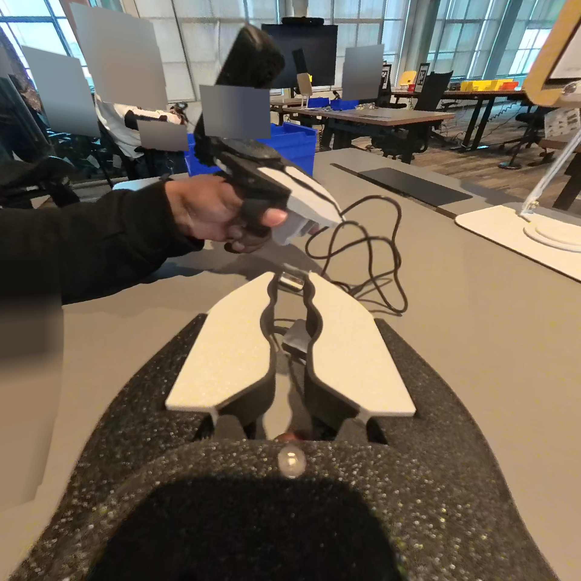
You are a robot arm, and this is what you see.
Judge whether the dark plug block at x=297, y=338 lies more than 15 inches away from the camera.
Nope.
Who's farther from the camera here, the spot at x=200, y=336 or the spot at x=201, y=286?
spot at x=201, y=286
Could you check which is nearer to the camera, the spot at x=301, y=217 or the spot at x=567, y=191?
spot at x=301, y=217
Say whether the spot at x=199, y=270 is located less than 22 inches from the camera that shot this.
Yep.
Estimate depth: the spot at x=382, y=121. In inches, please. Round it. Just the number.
80
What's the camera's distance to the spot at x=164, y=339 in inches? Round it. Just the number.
9
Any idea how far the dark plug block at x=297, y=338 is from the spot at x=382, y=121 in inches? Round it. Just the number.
97
